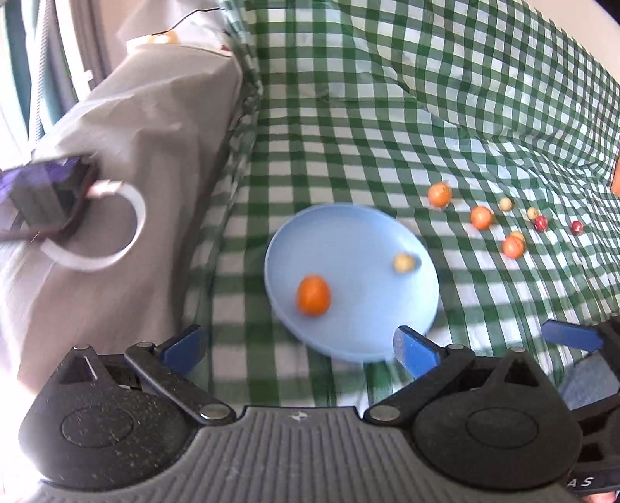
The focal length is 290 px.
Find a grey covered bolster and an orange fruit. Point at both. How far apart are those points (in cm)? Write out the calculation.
Grey covered bolster: pixel (128, 163), depth ≈ 19.7 cm
Orange fruit: pixel (312, 295), depth ≈ 27.2 cm
Offset in the image plane ≈ 19.1 cm
Depth offset = 27.2 - 19.7 = 7.5 cm
Total distance = √(offset in the image plane² + depth offset²) = √(19.1² + 7.5²) = 20.5 cm
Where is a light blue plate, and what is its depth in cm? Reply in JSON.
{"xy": [360, 317], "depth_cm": 29.0}
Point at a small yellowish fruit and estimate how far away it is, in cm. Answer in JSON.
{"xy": [404, 263], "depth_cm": 31.4}
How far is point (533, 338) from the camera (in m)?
0.288
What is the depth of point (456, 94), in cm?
51.4
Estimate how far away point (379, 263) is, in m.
0.329
